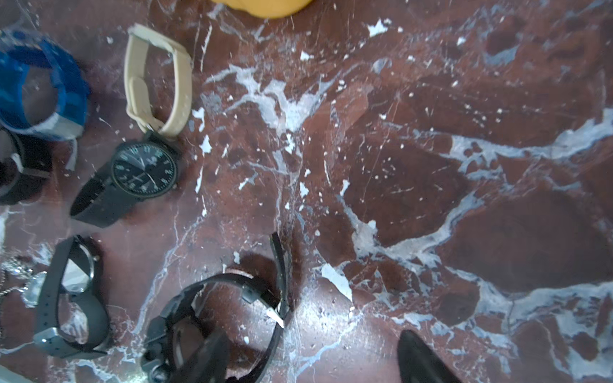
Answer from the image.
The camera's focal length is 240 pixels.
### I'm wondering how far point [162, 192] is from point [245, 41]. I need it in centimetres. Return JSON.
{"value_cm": 12.2}

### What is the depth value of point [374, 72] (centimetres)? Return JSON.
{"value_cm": 16.3}

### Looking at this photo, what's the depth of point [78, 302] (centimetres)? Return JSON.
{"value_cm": 20.0}

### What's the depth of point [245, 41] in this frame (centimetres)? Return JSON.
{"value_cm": 18.6}

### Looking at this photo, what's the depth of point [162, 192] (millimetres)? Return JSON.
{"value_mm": 184}

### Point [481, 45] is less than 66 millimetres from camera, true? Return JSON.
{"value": false}

